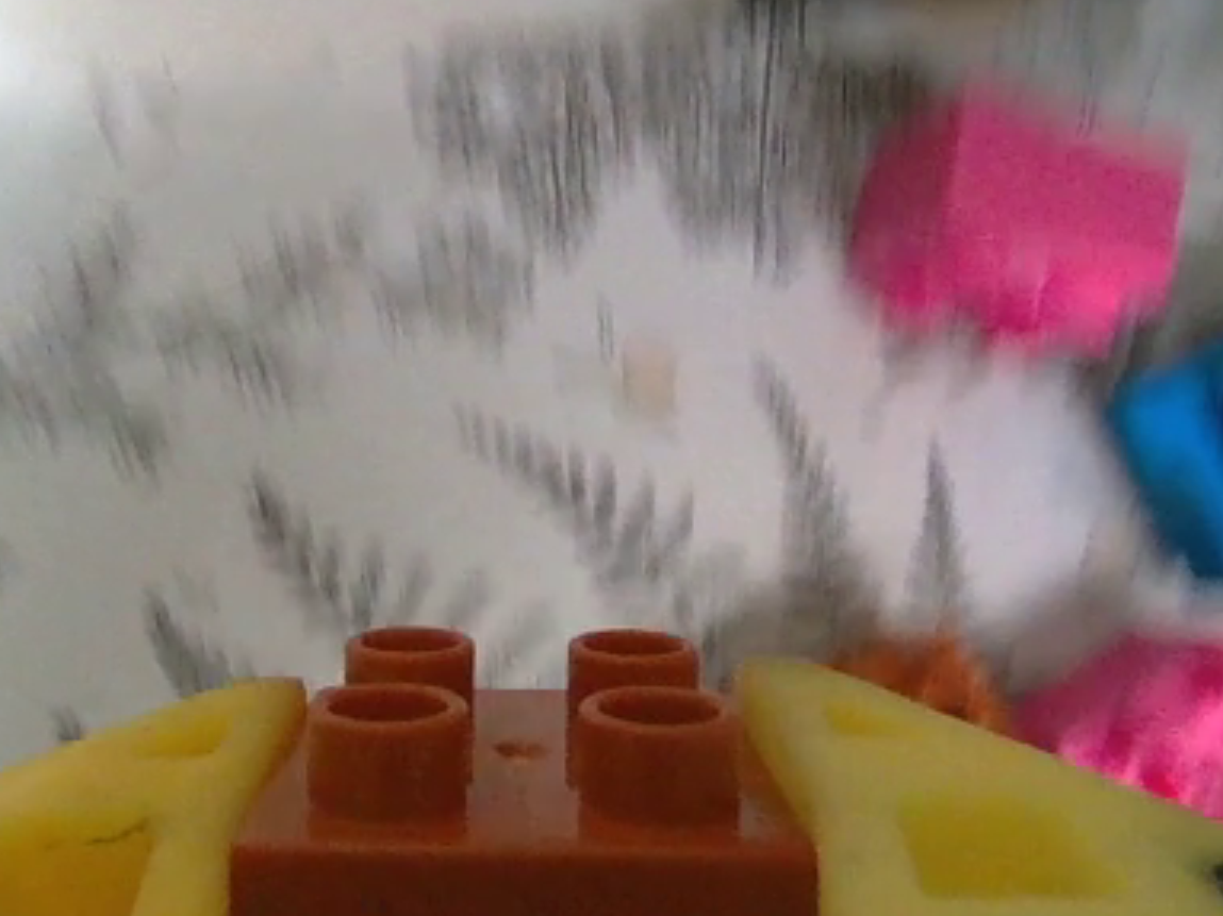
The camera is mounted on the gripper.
To blur out the pink brick @ (1017, 225) for privacy, which half of the image should I blur, left or right?
Answer: Right
If the pink brick @ (1017, 225) were spun around to face directly toward the orange-brown brick @ (448, 895), which side of the picture would it be facing, left or right?
Answer: Left
Would the lens need a shorter focus distance for the orange-brown brick @ (448, 895) than for the pink brick @ (1017, 225)?
Answer: Yes
